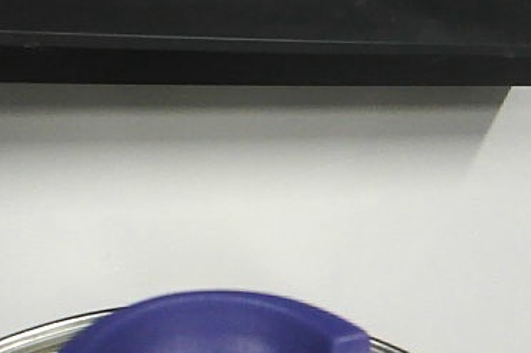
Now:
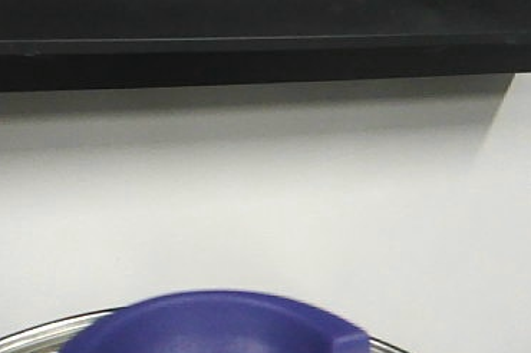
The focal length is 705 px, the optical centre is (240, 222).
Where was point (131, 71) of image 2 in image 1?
[130, 67]
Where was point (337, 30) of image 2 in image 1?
[338, 36]
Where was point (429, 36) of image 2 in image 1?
[429, 45]
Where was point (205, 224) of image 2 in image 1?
[198, 223]
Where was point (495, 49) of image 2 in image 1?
[494, 61]
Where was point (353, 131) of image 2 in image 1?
[349, 136]
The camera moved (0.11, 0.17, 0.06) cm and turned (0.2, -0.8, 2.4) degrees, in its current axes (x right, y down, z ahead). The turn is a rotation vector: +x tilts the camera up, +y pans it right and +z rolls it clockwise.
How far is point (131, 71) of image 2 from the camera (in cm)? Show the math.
Same point in image 1: (130, 67)
Lens distortion: small
With the camera's turn undone = (130, 67) rotated by (-0.2, 0.8, -2.4) degrees = (134, 74)
Shift in x = 134 − 131 = 3 px, too small to triangulate
Depth by eye ≈ 31.1 cm
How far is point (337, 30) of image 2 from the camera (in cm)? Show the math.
Same point in image 1: (338, 36)
Lens distortion: small
With the camera's turn undone = (338, 36) rotated by (-0.2, 0.8, -2.4) degrees = (340, 34)
Shift in y = 34 − 30 = 4 px, too small to triangulate
Depth by eye ≈ 34.6 cm
